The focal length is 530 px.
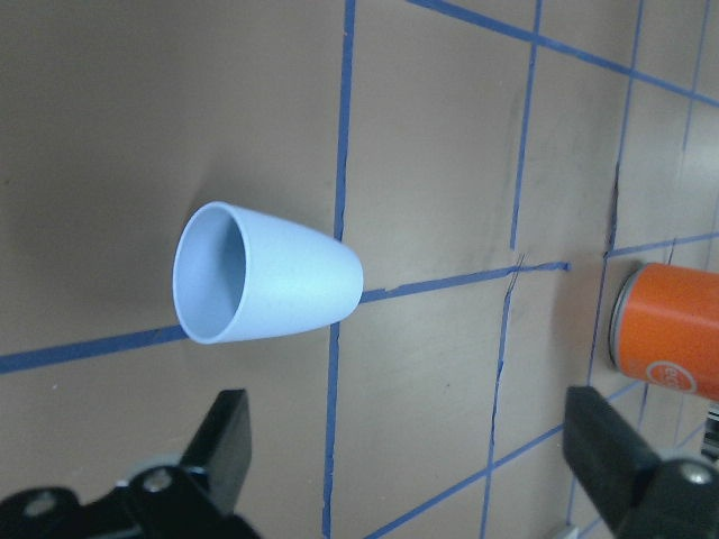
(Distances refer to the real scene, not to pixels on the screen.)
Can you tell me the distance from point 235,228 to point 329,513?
0.277 meters

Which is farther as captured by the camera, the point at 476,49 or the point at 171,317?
the point at 476,49

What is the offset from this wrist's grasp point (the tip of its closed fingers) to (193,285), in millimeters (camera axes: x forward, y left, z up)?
(162, 118, 27)

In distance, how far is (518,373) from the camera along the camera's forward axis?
63.0cm

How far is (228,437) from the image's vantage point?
124 millimetres

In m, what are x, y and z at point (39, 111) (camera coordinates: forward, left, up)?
(0.265, 0.166, 0.079)

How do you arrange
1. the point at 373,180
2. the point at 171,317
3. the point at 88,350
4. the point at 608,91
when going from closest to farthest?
the point at 88,350
the point at 171,317
the point at 373,180
the point at 608,91

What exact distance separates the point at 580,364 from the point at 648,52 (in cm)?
43.5

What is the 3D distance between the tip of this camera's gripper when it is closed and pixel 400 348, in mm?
323

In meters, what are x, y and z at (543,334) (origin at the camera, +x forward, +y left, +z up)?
(0.652, -0.216, -0.083)

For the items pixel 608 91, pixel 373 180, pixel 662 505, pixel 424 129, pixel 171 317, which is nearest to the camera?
pixel 662 505

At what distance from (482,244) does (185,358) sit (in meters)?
0.315

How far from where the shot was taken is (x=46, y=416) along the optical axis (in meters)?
0.291

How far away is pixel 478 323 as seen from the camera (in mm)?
554

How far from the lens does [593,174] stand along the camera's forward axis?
0.666 meters

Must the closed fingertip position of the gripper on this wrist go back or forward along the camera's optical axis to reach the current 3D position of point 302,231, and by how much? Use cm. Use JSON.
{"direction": "forward", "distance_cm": 16.1}

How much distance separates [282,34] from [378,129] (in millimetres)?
104

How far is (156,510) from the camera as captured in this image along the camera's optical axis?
0.090m

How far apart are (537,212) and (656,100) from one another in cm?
32.5

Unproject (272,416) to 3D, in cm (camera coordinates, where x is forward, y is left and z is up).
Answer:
(39.6, 7.2, -11.2)

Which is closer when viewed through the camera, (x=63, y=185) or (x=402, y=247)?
(x=63, y=185)

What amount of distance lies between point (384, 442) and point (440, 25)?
0.371m

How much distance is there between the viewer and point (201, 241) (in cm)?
31.7

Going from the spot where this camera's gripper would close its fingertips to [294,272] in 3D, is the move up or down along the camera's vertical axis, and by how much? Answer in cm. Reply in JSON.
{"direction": "up", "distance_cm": 3.6}

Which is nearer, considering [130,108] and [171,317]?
[130,108]

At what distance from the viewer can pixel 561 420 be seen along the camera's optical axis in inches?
28.83

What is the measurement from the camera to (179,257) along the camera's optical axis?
1.026ft
